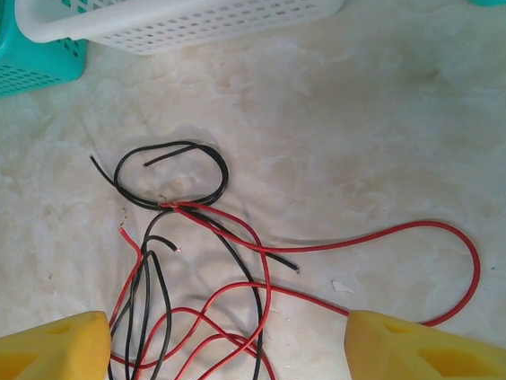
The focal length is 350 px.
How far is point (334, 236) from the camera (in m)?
0.24
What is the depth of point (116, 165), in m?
0.34
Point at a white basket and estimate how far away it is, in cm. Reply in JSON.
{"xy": [144, 15], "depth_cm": 21.1}
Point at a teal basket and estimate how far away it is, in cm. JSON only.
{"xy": [8, 65], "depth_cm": 30.3}
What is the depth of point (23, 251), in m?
0.38
